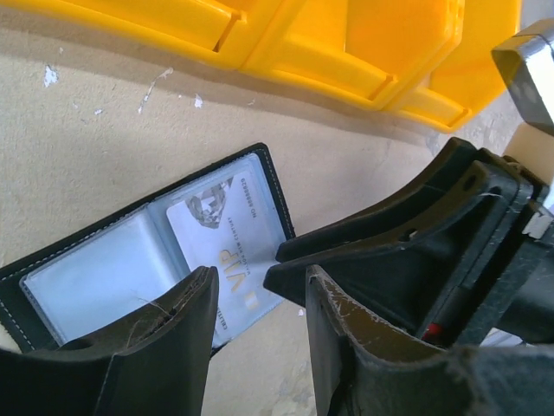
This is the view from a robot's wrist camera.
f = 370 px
- If the goal is to move the gripper away from the card holder located at column 211, row 221, is the correct sideways direction left or right?
Options: left | right
- right
- Is the pale credit card located at column 227, row 240 within 100 millimeters of the gripper's fingertips in a straight line?
Options: No | Yes
- Yes
- would the gripper's fingertips end up short of the card holder located at column 211, row 221 after going 30 millimeters forward?
Options: No | Yes
- Yes
